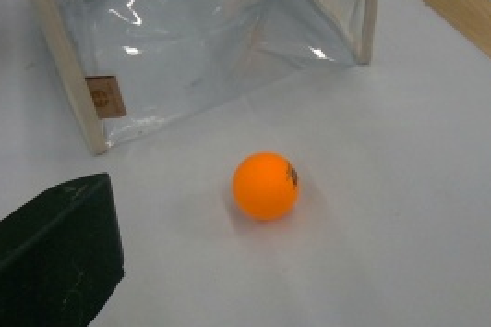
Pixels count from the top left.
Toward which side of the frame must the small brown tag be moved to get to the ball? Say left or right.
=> right
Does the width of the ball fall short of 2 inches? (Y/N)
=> Y
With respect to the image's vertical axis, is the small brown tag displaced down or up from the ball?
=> up
